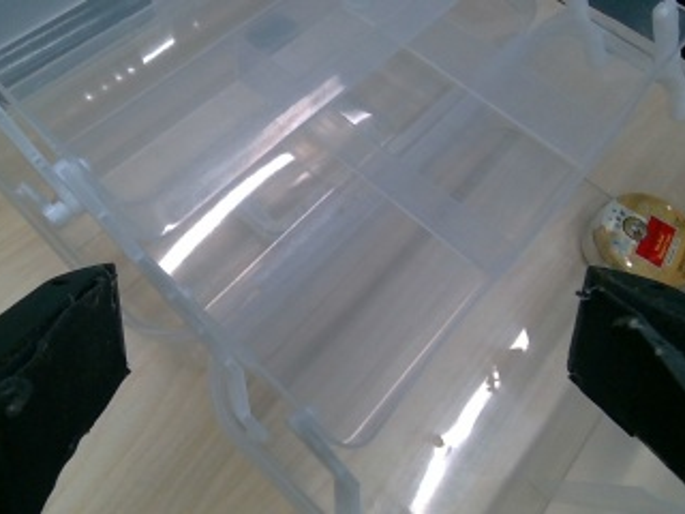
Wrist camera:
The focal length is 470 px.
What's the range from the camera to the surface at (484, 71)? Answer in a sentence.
Measured from the camera, the surface at (484, 71) is 412 mm away.
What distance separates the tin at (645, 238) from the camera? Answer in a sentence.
The distance between the camera and the tin at (645, 238) comes out to 327 mm.
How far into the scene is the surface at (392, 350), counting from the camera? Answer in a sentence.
In this image, the depth of the surface at (392, 350) is roughly 298 mm.
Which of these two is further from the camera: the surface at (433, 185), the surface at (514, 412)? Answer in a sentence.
Of the two, the surface at (433, 185) and the surface at (514, 412), the farther is the surface at (433, 185).
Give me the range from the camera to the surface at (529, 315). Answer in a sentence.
The depth of the surface at (529, 315) is 322 mm.
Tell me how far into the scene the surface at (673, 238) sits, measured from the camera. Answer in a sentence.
Along the camera's viewing axis, the surface at (673, 238) is 330 mm out.
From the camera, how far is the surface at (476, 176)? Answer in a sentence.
The photo places the surface at (476, 176) at a depth of 363 mm.
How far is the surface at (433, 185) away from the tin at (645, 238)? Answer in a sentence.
The distance separating the surface at (433, 185) and the tin at (645, 238) is roughly 144 mm.
